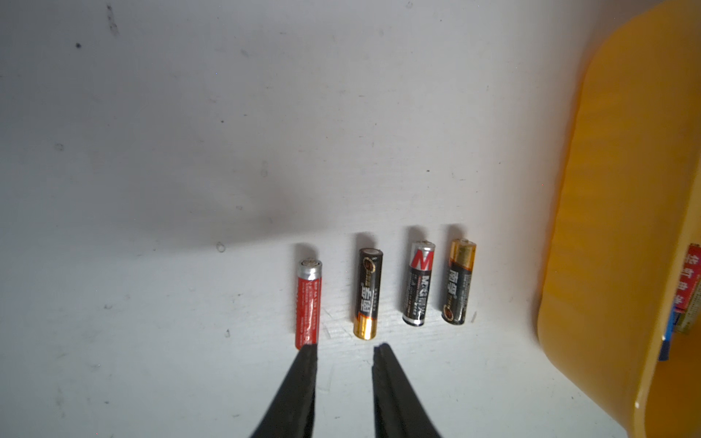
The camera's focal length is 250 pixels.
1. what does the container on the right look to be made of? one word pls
Plastic
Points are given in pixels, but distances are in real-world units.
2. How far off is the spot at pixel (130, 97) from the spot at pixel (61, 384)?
147 millimeters
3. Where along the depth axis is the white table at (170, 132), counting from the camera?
122 millimeters
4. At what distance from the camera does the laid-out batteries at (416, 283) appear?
145 millimeters
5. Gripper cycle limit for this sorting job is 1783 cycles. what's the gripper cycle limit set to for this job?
1783 cycles
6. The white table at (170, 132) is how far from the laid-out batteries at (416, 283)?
151 millimeters
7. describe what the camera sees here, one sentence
A wrist camera looks down at a row of cylindrical cells on a marked white surface, with an orange-yellow bin on the right and dark gripper fingers at the bottom.
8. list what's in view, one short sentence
Four batteries, a white surface, a yellow-orange bin with a few items inside, and two dark gripper fingers.
